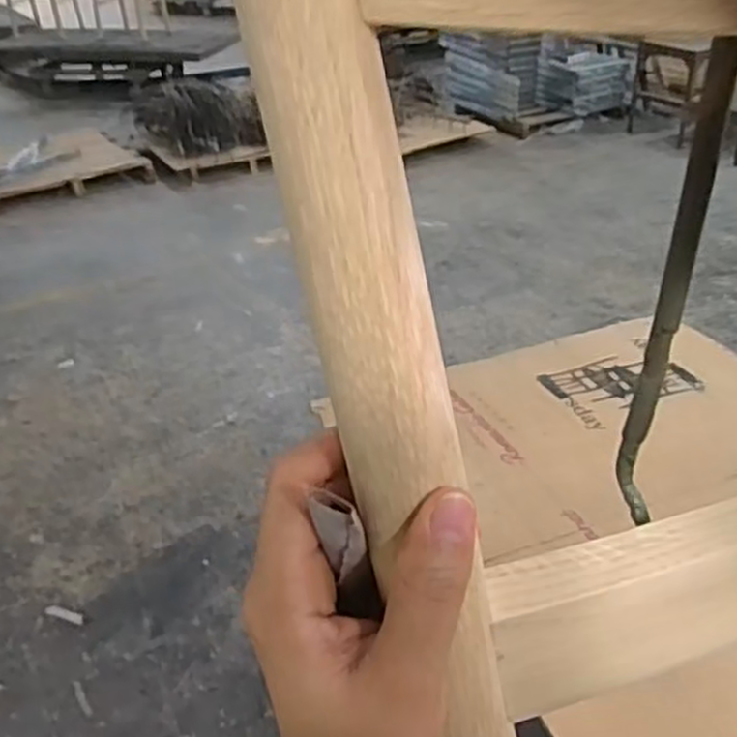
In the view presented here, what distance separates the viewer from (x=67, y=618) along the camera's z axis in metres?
2.010

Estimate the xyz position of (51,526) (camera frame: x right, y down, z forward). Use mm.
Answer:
(-966, 501, 2387)

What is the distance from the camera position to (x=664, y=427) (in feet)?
5.465

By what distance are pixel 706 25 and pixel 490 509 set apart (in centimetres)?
133.8

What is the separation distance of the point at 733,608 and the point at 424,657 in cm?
14.7

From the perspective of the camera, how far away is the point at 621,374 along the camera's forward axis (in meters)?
1.790

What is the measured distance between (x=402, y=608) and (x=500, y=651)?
57mm

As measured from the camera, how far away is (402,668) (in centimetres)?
23.0

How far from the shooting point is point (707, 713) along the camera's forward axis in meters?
0.988

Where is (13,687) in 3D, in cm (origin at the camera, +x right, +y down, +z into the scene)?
(-86.8, 79.4, 187.8)

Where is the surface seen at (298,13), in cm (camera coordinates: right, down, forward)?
(-1.5, -8.1, 18.7)

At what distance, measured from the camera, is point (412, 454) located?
8.90 inches

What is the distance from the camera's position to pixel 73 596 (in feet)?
6.903

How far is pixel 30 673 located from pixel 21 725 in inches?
5.59

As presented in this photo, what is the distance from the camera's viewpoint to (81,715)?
1799 mm

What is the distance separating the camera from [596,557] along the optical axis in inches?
11.30
